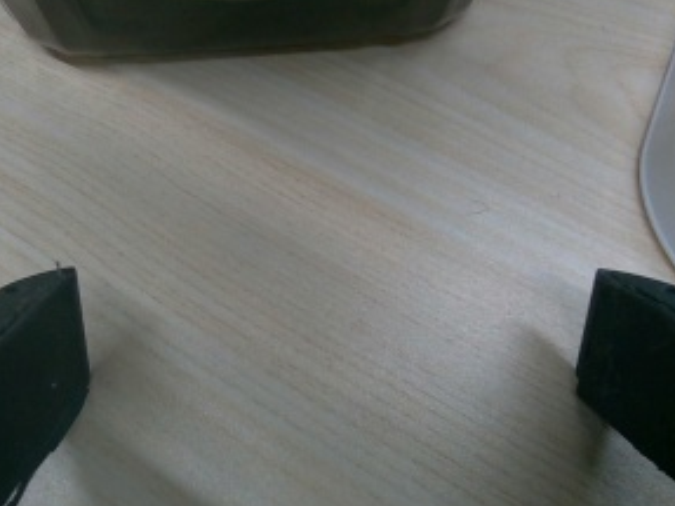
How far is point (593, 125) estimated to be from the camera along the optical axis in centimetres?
13.2

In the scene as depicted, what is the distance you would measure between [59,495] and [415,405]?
2.56 inches

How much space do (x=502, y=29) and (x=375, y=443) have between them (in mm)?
116

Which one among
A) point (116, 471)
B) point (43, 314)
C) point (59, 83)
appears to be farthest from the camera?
point (59, 83)

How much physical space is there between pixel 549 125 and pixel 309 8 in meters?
0.065

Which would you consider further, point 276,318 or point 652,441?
point 276,318

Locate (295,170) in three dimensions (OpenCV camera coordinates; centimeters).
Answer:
(-1.0, -1.9, 11.8)

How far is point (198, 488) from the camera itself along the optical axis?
0.285 feet

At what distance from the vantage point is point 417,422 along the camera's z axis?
0.096 metres

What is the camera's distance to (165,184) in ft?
0.373

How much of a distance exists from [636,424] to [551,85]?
90 millimetres

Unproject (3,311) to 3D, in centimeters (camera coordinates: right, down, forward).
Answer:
(-4.2, 0.7, 6.0)

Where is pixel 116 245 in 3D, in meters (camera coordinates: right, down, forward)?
(-0.048, -0.002, 0.106)

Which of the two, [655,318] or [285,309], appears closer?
[655,318]

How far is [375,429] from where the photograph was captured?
0.095 m

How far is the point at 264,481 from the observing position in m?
0.089

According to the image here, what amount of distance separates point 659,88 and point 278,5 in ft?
0.329

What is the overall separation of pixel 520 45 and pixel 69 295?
13.0 cm

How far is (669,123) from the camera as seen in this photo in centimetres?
12.7

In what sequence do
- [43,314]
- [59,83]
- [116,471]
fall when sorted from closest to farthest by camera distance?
[43,314], [116,471], [59,83]

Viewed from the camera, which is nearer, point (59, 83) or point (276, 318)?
point (276, 318)

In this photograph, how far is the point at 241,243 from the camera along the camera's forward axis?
10.9cm

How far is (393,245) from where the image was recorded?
0.112 m
